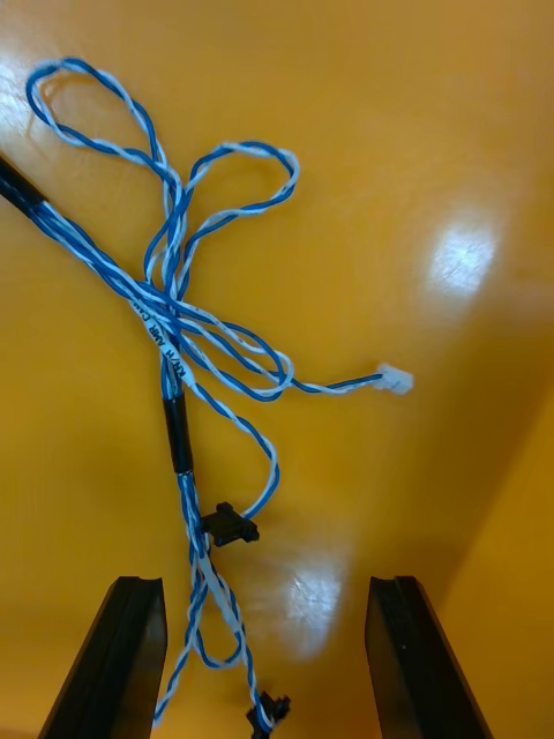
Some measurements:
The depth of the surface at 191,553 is 12.2 centimetres.
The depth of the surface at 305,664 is 13.6 centimetres.
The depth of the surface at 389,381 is 11.0 centimetres.
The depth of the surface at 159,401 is 11.2 centimetres.
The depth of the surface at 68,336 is 10.6 centimetres.
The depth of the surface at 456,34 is 9.6 centimetres.
